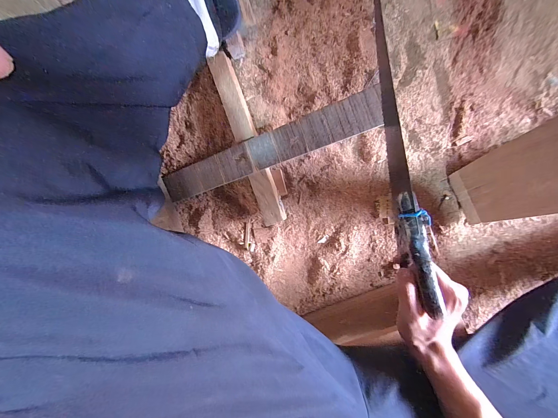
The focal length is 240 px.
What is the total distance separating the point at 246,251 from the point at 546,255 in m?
0.62

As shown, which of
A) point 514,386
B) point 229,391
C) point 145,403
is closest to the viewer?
point 145,403

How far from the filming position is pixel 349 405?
0.27 metres

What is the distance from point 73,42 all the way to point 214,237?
0.40 metres

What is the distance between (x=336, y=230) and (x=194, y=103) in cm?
40.3

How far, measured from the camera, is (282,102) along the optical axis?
0.52 m

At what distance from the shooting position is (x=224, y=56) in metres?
0.46

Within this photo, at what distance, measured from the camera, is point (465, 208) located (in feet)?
1.54

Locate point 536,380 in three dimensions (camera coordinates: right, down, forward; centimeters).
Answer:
(33.2, 22.2, 31.6)

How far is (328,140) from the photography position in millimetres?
422

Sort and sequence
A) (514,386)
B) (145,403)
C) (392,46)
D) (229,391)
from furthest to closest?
(392,46) > (514,386) > (229,391) > (145,403)

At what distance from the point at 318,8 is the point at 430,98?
0.28 meters

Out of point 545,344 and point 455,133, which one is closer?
point 545,344

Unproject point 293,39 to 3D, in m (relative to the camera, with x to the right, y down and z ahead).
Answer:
(0.030, -0.337, 0.485)

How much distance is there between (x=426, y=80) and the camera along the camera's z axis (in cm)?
47.6

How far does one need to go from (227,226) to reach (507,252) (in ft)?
1.91

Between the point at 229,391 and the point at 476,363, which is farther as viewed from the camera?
the point at 476,363

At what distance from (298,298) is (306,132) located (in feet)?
1.18

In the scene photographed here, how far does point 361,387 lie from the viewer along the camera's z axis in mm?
295

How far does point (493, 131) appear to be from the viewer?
18.86 inches

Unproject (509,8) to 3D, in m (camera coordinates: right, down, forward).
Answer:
(0.418, -0.363, 0.444)

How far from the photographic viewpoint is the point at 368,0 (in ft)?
1.52

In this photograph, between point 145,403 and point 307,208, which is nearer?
point 145,403
